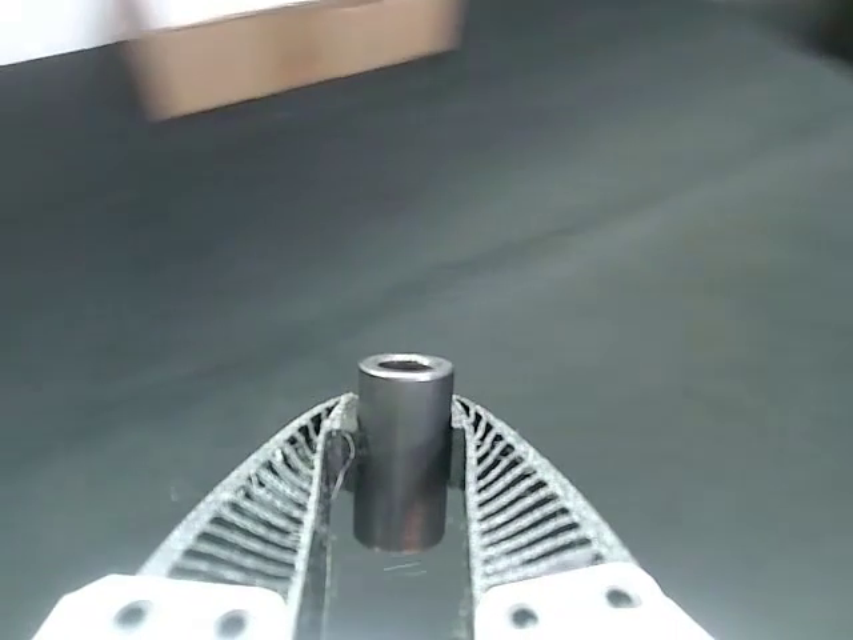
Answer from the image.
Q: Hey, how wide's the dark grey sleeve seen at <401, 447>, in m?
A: 0.019 metres
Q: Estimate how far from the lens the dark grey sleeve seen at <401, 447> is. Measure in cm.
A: 11.9 centimetres
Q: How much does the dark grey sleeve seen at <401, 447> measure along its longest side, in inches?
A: 1.6 inches
